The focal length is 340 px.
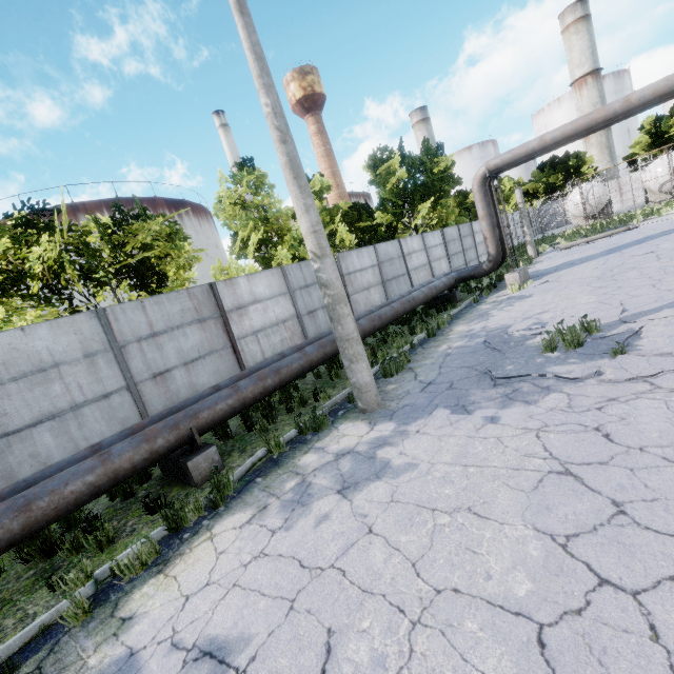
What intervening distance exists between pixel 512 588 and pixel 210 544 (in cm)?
347

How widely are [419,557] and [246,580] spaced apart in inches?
71.6

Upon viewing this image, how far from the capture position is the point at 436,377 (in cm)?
733

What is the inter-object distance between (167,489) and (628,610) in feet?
21.4

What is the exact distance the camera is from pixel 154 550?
438 cm

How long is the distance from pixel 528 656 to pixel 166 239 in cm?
1340

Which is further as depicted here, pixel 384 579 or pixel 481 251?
pixel 481 251

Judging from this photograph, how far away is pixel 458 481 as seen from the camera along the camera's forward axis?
393 centimetres

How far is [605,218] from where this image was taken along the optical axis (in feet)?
110

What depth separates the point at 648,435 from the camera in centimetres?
368

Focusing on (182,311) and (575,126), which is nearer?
(182,311)

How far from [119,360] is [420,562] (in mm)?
7610

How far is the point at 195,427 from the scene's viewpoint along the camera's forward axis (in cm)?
589

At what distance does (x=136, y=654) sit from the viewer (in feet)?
10.1

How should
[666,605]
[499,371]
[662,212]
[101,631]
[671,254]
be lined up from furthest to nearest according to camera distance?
[662,212], [671,254], [499,371], [101,631], [666,605]

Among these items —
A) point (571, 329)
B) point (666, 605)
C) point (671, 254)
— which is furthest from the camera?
point (671, 254)

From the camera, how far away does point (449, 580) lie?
9.23ft

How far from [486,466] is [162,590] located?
13.0ft

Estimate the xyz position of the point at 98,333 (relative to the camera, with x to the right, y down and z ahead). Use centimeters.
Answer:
(-535, -8, 756)

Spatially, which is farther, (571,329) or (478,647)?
(571,329)

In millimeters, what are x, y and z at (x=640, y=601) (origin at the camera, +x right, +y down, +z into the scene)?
(2025, 1765, 2246)

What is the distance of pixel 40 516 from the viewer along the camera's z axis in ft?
14.4

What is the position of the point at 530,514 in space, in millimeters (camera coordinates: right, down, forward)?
(1827, 1677, 3186)
